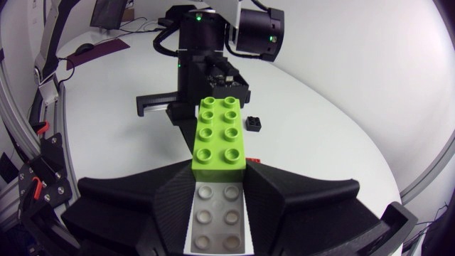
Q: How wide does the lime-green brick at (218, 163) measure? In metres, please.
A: 0.032 m
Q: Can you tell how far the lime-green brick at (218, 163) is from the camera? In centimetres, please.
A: 9.5 cm
